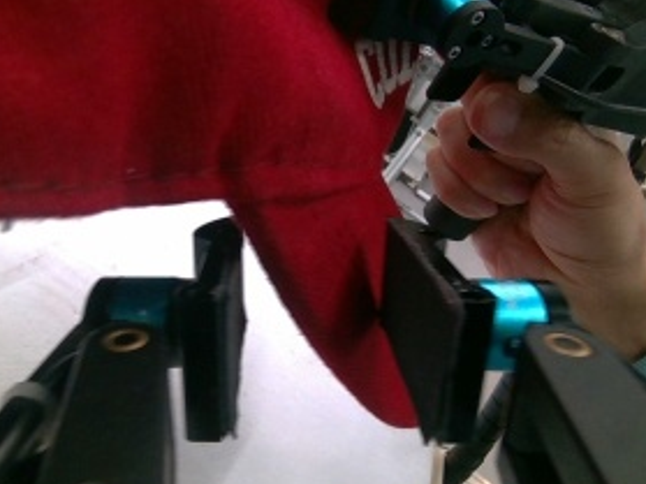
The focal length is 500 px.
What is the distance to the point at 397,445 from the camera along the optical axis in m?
0.331

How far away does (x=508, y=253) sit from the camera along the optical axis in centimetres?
24.4

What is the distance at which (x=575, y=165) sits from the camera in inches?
7.48

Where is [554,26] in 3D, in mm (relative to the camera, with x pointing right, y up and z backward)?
(69, 65, -158)

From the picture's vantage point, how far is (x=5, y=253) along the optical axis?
0.269 meters

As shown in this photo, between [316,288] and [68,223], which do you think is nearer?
[316,288]

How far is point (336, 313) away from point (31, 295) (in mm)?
215

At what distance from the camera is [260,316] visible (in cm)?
36.2

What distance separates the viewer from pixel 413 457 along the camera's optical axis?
0.331 m

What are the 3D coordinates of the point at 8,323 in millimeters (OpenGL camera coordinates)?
(-156, -40, -233)

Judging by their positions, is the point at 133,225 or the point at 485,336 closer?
the point at 485,336

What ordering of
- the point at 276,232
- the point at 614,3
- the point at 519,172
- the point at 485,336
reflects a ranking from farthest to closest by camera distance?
1. the point at 519,172
2. the point at 614,3
3. the point at 276,232
4. the point at 485,336

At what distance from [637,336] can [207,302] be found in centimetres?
22.2

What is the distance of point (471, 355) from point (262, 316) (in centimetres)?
29.5

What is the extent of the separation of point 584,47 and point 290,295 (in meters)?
0.121

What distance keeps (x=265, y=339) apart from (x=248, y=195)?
0.822ft

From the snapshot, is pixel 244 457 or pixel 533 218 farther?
pixel 244 457

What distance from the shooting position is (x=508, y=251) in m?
0.244

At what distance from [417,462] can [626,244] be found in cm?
19.1

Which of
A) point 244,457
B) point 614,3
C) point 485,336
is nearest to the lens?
point 485,336

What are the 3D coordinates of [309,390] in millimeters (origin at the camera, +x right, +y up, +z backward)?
(-10, -95, -326)

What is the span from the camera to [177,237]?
386 millimetres

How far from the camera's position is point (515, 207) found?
0.778 feet
